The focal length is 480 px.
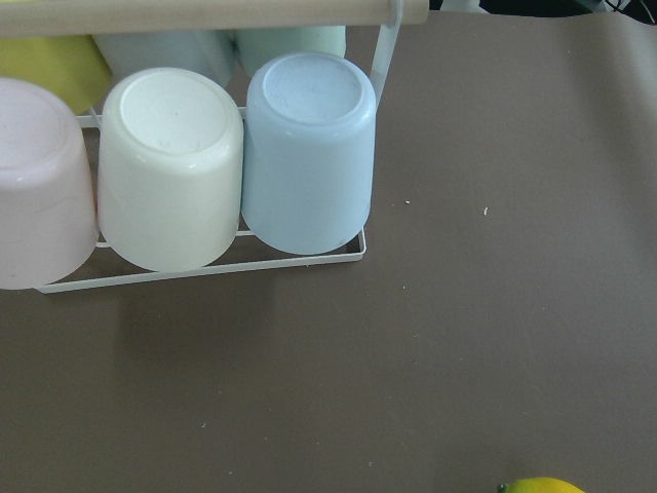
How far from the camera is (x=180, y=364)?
0.318m

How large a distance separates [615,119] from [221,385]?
398 millimetres

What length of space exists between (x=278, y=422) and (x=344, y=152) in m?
0.191

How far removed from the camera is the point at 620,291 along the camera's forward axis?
14.52 inches

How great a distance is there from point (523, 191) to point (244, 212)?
244 mm

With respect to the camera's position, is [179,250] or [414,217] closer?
[179,250]

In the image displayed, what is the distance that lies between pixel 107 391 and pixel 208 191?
0.585 ft

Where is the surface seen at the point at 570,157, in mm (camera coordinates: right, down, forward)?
(204, -78, 403)

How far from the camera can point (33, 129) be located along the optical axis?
7.69 inches

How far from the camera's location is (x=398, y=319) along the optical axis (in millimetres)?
344

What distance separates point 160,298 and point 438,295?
199mm

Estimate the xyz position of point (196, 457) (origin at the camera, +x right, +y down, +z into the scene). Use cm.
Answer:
(-8.4, 13.1, 30.1)

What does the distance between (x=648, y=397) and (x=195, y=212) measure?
1.122 feet

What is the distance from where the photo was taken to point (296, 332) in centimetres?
33.3

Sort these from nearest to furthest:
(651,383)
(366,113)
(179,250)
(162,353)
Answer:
1. (366,113)
2. (179,250)
3. (162,353)
4. (651,383)

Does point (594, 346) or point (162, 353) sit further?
point (594, 346)

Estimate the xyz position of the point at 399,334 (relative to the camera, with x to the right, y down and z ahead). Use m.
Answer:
(0.050, 0.060, 0.340)

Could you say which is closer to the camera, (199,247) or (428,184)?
(199,247)

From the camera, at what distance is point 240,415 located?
312 mm

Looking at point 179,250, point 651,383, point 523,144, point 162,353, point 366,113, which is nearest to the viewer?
point 366,113

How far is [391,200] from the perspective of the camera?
374mm

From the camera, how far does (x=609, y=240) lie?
382 millimetres

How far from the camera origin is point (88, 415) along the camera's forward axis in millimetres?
303
